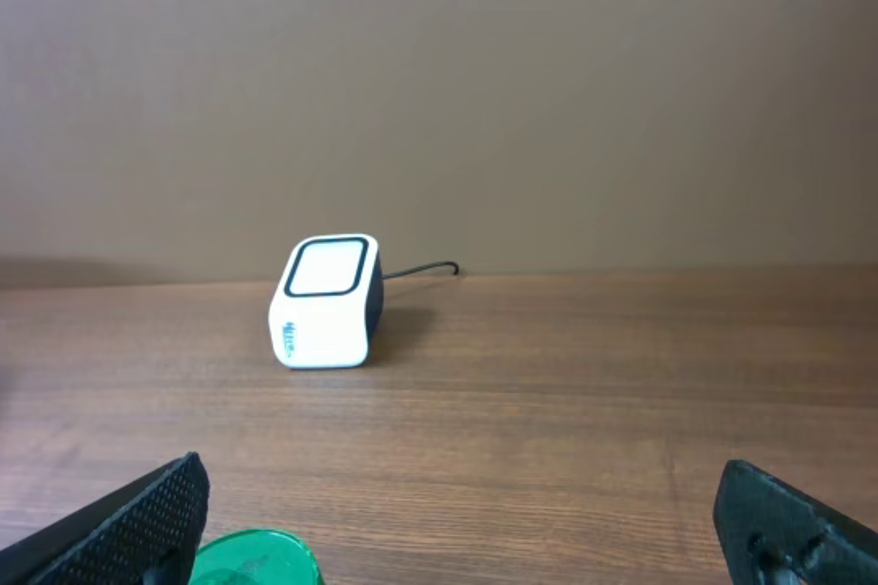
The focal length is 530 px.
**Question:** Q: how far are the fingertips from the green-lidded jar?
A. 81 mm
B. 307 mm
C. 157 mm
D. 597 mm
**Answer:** C

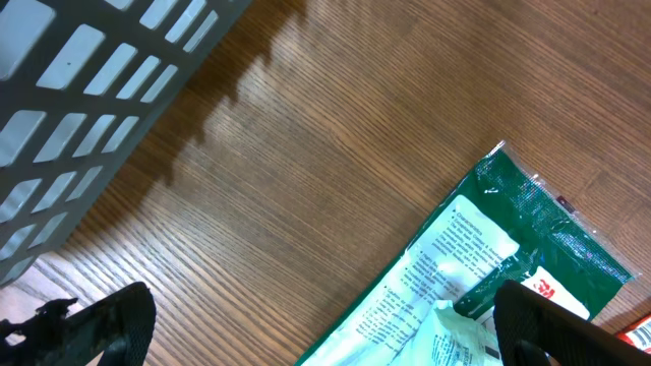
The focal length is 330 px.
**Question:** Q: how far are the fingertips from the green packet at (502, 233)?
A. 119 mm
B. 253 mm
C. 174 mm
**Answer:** C

